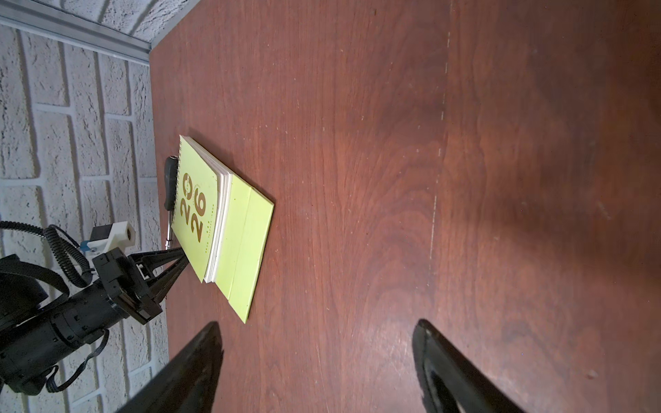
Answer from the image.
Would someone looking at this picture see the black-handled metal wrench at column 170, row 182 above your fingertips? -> Yes.
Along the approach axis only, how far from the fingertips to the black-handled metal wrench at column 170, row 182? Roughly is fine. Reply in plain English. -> Looking down the gripper's axis, the fingertips are behind the black-handled metal wrench at column 170, row 182 by 28 centimeters.
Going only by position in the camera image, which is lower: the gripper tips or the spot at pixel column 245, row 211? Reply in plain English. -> In the camera image, the gripper tips appear lower than the spot at pixel column 245, row 211.
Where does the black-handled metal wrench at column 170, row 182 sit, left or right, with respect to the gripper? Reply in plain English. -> To bring the tool in line with the black-handled metal wrench at column 170, row 182, nudge it left.
